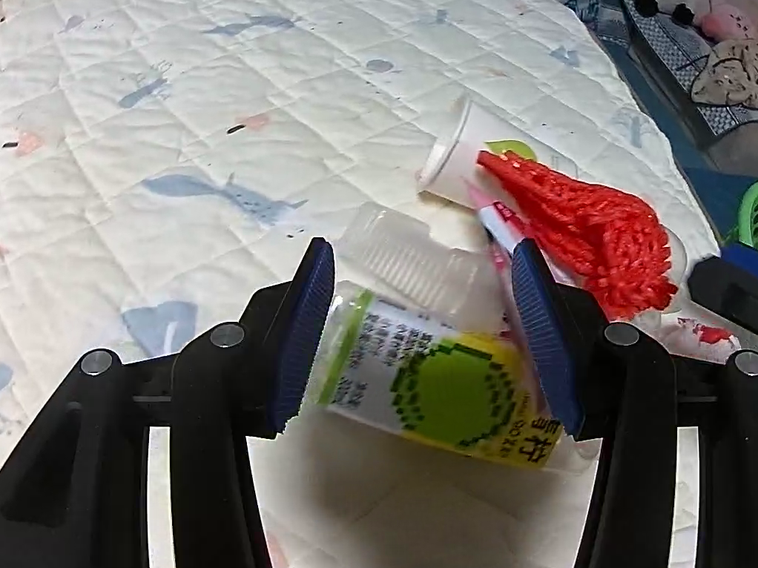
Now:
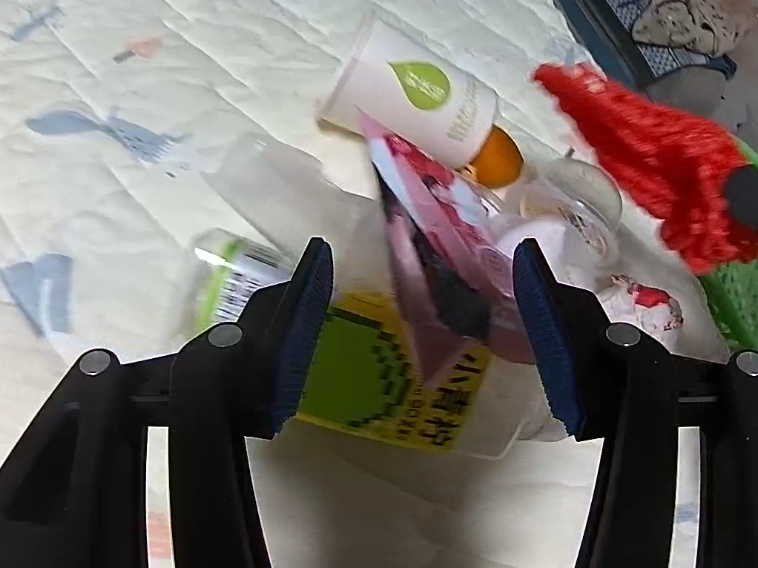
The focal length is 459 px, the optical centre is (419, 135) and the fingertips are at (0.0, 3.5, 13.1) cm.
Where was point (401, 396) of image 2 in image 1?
[506, 417]
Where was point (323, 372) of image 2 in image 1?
[439, 398]
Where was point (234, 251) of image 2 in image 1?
[366, 299]
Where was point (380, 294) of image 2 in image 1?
[491, 332]
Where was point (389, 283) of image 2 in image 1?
[499, 323]
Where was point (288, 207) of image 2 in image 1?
[409, 266]
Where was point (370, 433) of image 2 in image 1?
[477, 452]
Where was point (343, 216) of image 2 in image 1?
[460, 274]
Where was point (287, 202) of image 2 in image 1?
[408, 262]
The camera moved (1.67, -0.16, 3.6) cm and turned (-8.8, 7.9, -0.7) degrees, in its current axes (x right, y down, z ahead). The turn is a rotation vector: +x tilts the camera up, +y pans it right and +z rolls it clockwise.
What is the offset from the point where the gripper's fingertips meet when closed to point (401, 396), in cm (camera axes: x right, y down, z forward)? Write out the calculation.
In image 1: (506, 417)
Lens distortion: too large to triangulate
Estimated depth ~ 14.0 cm
Right of the camera ~ -0.6 cm
Down from the camera ~ 9.0 cm
From the fingertips = (right, down, depth) - fingertips = (-0.6, 9.0, 14.0) - (0.0, 3.5, 13.1) = (-0.6, 5.5, 0.9) cm
Would the fingertips close on that exact spot? no
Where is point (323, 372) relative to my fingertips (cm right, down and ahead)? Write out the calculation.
In image 1: (439, 398)
Lens distortion: too large to triangulate
Estimated depth ~ 13.7 cm
Right of the camera ~ -3.2 cm
Down from the camera ~ 8.0 cm
From the fingertips = (right, down, depth) - fingertips = (-3.2, 8.0, 13.7) - (0.0, 3.5, 13.1) = (-3.2, 4.5, 0.6) cm
Would the fingertips close on that exact spot? no
